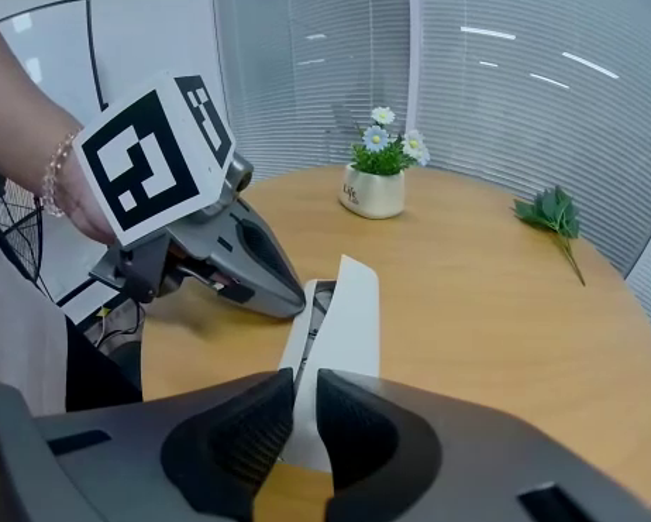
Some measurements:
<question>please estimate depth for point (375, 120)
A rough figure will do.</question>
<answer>About 32 centimeters from the camera.</answer>
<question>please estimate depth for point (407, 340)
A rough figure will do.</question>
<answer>About 19 centimeters from the camera.</answer>
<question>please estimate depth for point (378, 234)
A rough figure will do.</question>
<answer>About 35 centimeters from the camera.</answer>
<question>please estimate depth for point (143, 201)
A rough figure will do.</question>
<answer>About 8 centimeters from the camera.</answer>
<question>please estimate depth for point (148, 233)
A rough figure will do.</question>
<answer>About 9 centimeters from the camera.</answer>
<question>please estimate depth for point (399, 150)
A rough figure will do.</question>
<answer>About 30 centimeters from the camera.</answer>
